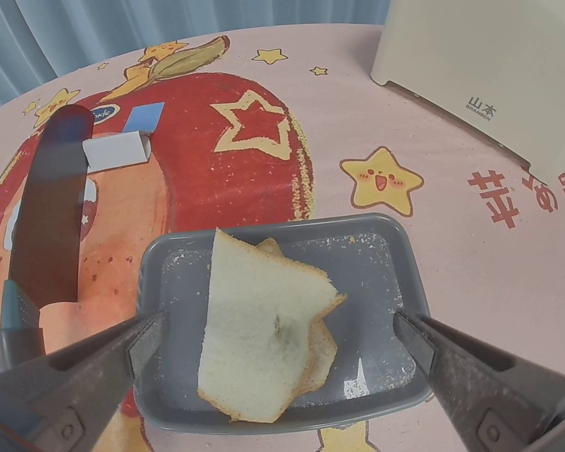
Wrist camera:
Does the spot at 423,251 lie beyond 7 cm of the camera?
Yes
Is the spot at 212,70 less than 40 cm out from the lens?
Yes
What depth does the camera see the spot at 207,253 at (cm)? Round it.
14 cm or so.
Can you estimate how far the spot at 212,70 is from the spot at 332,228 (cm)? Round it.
Best guess: 23 cm.
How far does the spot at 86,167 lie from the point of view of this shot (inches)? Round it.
6 in or so.
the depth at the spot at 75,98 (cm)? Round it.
Its depth is about 23 cm.
